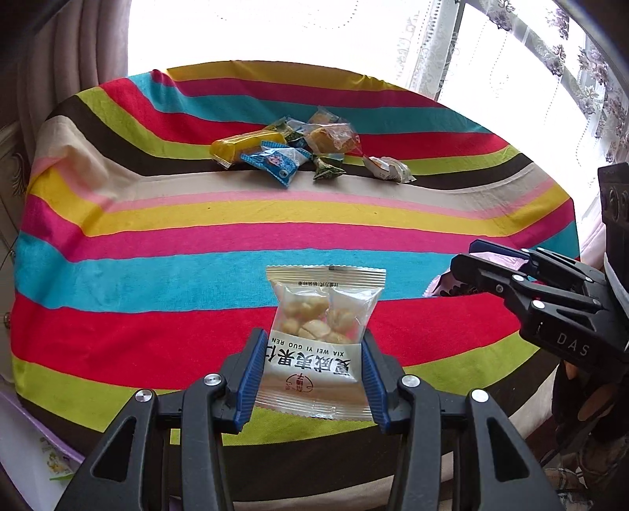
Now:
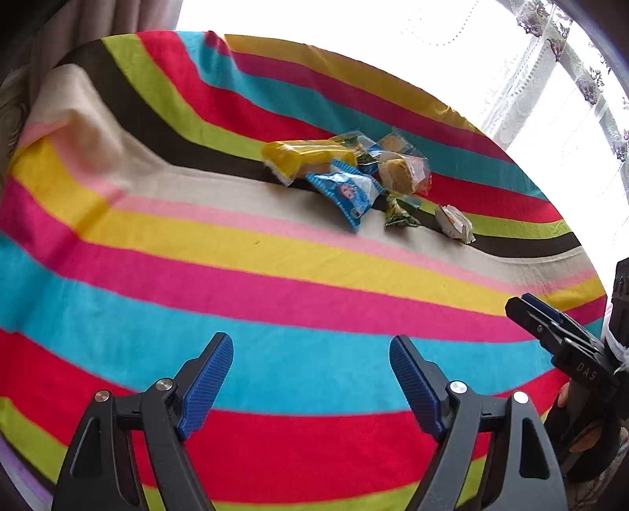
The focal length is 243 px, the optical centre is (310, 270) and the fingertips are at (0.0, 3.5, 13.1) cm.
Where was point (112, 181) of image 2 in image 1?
[103, 194]
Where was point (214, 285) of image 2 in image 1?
[179, 238]
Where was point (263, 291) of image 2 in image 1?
[212, 234]
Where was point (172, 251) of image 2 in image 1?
[150, 226]
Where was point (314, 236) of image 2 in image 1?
[251, 196]
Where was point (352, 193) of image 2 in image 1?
[278, 160]
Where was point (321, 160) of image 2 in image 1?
[252, 144]
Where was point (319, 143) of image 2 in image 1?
[252, 133]
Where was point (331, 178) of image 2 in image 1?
[261, 154]
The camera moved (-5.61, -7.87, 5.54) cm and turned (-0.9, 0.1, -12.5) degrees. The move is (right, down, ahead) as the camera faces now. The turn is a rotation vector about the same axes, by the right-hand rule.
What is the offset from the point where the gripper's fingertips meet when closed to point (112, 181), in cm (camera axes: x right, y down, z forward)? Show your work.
Match in image 1: (103, 194)
Lens distortion: too large to triangulate
Depth by eye ≈ 17.6 cm
Right of the camera ≈ -20.5 cm
Down from the camera ≈ -9.2 cm
From the fingertips = (right, down, depth) - fingertips = (-20.5, -9.2, 17.6) - (0.0, 3.5, 13.1) = (-20.5, -12.7, 4.5) cm
Would closing now pinch that exact spot? no
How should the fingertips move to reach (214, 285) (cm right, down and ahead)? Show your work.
Match in image 1: (179, 238)
Lens distortion: too large to triangulate
Depth by eye ≈ 17.3 cm
Right of the camera ≈ -7.3 cm
Down from the camera ≈ 1.2 cm
From the fingertips = (right, down, depth) - fingertips = (-7.3, 1.2, 17.3) - (0.0, 3.5, 13.1) = (-7.3, -2.3, 4.2) cm
Would closing now pinch that exact spot? no
